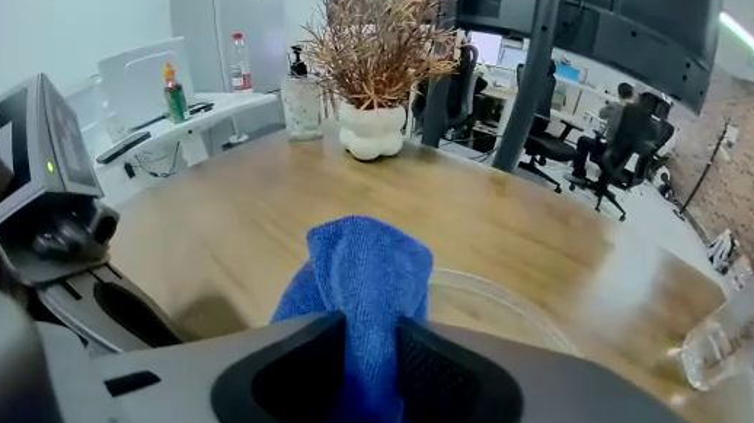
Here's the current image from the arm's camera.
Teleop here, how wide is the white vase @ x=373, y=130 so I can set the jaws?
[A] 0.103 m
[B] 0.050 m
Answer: A
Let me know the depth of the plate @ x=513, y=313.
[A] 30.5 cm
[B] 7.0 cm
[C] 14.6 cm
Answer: C
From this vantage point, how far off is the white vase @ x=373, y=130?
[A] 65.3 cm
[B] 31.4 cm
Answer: B
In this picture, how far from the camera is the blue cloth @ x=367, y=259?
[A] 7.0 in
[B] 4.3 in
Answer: B
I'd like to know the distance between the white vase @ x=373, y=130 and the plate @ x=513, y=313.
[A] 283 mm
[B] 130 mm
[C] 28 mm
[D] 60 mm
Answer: A
